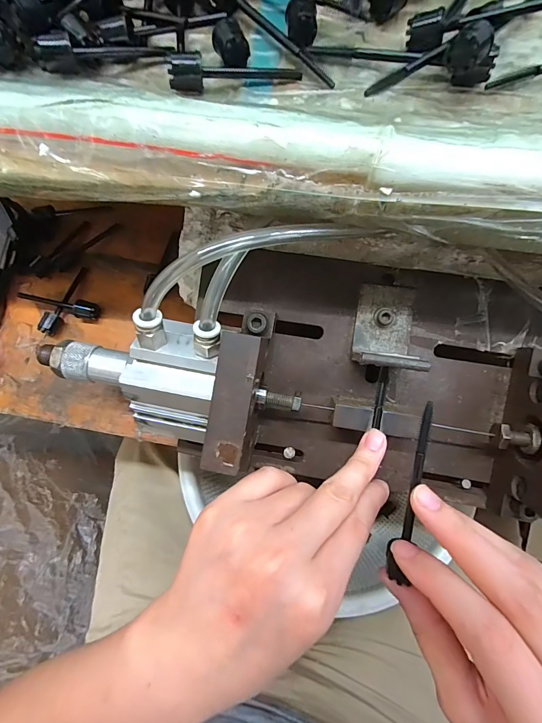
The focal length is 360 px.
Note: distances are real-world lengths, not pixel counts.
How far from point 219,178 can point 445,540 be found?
18.4cm

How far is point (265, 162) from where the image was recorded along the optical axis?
0.514ft

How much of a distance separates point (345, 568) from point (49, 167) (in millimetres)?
228

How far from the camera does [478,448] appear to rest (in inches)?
9.19

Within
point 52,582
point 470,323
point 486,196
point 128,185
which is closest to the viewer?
point 486,196

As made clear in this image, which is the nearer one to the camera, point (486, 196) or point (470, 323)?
point (486, 196)

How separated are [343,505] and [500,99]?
0.207 metres

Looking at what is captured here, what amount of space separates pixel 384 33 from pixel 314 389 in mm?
199

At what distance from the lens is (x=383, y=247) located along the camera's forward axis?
0.248 m

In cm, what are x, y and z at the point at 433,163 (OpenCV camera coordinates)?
(6.6, -8.0, 14.6)

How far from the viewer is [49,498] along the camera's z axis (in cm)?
52.2

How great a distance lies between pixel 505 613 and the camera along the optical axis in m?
0.131

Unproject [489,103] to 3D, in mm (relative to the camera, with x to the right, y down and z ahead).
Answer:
(103, -122, 170)

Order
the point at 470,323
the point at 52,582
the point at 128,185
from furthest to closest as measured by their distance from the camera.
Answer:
1. the point at 52,582
2. the point at 470,323
3. the point at 128,185

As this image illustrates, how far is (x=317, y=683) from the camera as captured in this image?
13.32 inches

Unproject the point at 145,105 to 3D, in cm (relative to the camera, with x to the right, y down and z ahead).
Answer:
(-5.5, -11.2, 15.7)

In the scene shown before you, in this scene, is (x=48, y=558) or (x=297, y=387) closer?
(x=297, y=387)

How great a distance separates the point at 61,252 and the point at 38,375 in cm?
10.6

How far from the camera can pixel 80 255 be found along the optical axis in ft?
1.007

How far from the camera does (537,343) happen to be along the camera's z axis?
0.749 feet

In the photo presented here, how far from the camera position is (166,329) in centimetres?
19.8

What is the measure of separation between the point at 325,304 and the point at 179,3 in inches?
6.95

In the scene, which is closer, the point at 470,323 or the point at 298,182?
the point at 298,182
